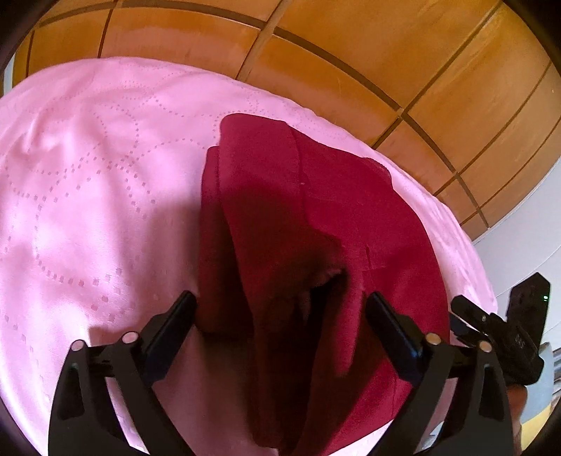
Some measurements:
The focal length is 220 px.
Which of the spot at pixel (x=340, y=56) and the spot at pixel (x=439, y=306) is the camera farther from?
The spot at pixel (x=340, y=56).

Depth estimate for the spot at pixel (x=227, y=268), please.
11.2 cm.

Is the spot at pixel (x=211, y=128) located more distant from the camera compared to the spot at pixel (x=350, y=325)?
Yes.

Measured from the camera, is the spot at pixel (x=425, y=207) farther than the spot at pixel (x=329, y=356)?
Yes.

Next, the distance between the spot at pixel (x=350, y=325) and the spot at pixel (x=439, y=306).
11.5 cm.

